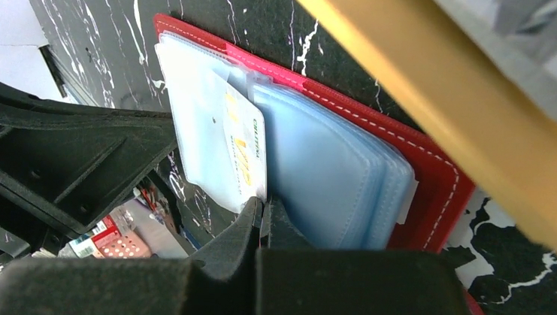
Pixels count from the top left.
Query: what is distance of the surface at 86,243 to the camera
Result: 66.7 centimeters
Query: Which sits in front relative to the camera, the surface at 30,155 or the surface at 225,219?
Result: the surface at 30,155
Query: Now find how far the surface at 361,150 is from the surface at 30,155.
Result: 16.5 centimeters
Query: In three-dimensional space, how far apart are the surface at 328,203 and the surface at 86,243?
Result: 71.0 centimeters
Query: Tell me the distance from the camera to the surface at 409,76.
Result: 3.3 centimeters
